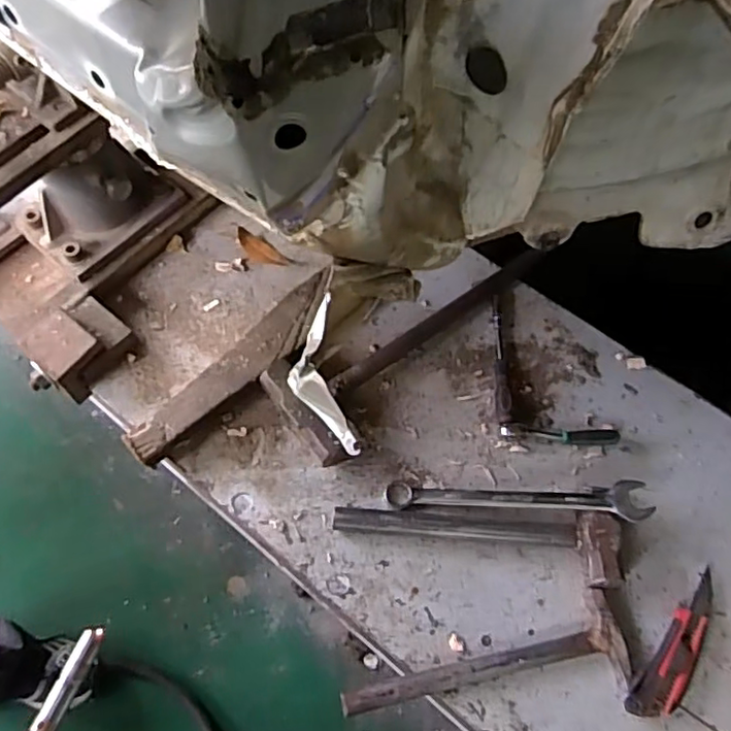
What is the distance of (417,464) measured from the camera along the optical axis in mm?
776

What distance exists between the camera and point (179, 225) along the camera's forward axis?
90.2cm

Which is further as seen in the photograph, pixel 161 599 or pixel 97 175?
pixel 161 599

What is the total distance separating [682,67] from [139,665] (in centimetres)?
118.9

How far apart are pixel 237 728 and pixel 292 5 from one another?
3.725ft

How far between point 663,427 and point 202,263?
0.648 meters

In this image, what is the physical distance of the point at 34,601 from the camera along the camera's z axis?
1.159 meters

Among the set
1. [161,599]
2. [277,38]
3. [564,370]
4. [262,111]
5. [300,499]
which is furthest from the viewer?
[161,599]

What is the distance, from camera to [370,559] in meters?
0.728

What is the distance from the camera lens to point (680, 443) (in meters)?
0.805

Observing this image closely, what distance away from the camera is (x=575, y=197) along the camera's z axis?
0.472m

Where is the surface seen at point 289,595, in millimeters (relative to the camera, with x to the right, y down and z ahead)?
(-144, 433, 1202)

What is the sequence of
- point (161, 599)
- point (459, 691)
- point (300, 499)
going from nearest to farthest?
1. point (459, 691)
2. point (300, 499)
3. point (161, 599)

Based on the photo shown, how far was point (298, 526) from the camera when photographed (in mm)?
737

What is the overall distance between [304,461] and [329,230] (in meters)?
0.388

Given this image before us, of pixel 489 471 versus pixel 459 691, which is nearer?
pixel 459 691

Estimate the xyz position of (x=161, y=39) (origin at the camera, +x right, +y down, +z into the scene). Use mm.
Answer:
(-139, -222, 435)

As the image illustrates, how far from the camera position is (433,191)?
0.467 meters

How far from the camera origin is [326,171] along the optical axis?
416mm

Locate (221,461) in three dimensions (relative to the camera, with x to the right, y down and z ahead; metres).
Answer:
(-0.175, 0.116, 0.770)

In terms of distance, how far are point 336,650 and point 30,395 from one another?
32.65 inches

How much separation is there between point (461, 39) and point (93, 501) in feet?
3.831

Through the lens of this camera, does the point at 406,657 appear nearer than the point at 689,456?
Yes
